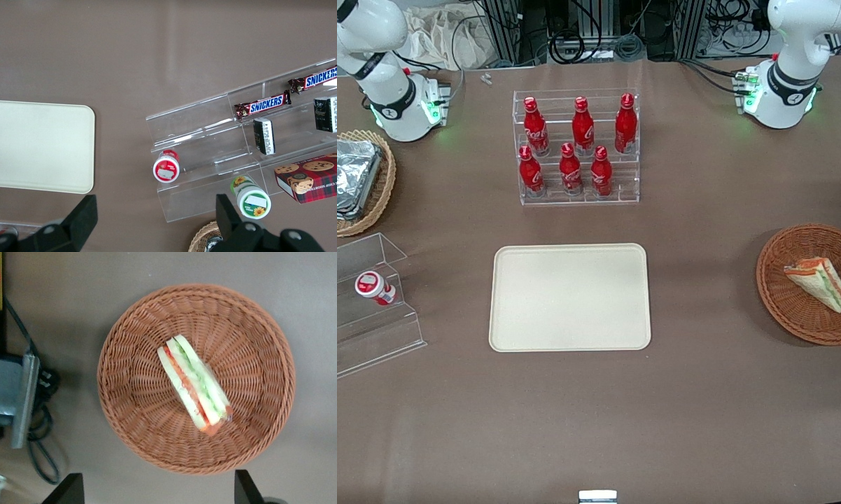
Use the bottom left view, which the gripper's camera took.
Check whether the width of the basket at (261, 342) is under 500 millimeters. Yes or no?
yes
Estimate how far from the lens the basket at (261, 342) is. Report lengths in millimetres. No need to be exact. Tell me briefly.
Around 387 millimeters.
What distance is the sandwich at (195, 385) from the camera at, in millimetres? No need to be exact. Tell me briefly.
That's 340 millimeters.
